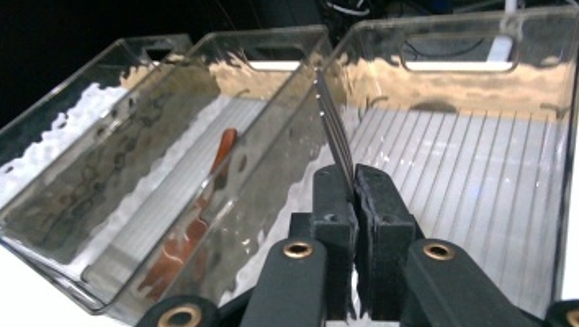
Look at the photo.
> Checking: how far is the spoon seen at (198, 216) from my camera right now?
The camera is 8.6 in from the spoon seen at (198, 216).
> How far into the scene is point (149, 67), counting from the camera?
It's 20.1 in away.
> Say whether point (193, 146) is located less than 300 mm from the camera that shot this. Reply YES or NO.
NO
